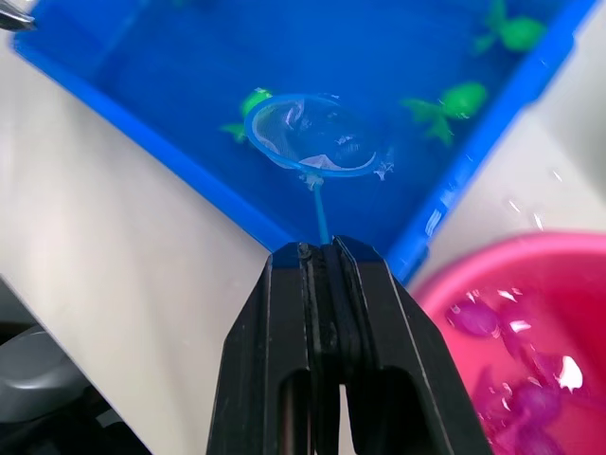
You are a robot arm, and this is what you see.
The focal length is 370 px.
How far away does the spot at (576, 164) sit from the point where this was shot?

0.199 m.

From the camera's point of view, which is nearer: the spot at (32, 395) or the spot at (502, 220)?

The spot at (502, 220).

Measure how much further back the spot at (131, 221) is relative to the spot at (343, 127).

0.064 m.

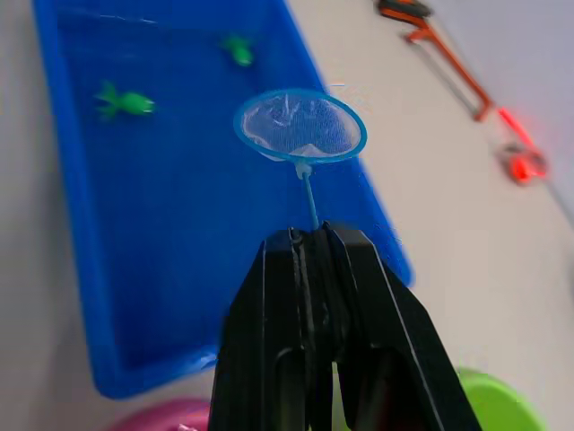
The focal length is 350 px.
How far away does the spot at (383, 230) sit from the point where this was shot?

0.251 m.

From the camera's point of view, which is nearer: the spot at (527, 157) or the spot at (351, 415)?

The spot at (351, 415).

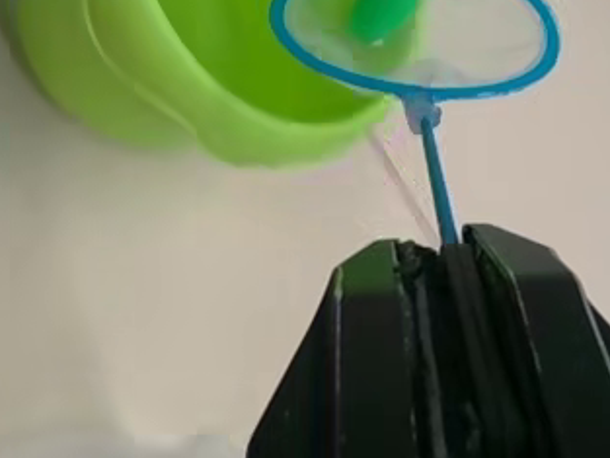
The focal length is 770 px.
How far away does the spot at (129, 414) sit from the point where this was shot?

0.275 m.

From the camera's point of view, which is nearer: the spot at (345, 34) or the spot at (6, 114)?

The spot at (345, 34).

